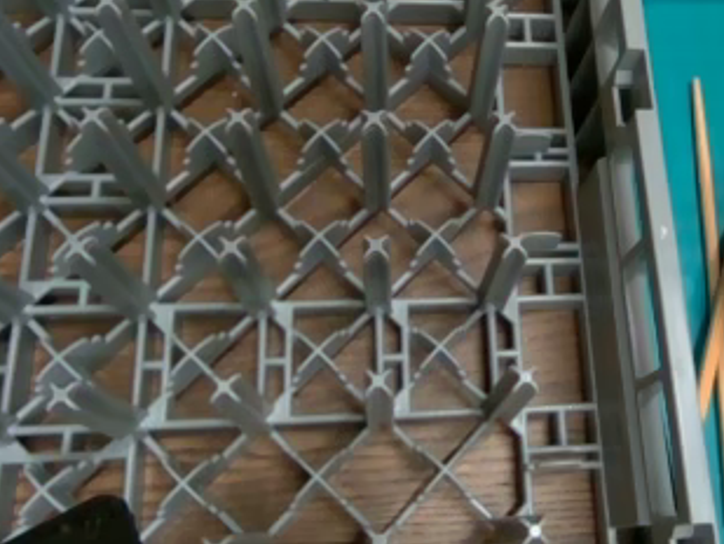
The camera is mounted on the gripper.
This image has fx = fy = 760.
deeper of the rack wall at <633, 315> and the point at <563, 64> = The point at <563, 64>
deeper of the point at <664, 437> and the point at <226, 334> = The point at <226, 334>
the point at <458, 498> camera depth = 335 millimeters
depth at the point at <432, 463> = 336 millimeters
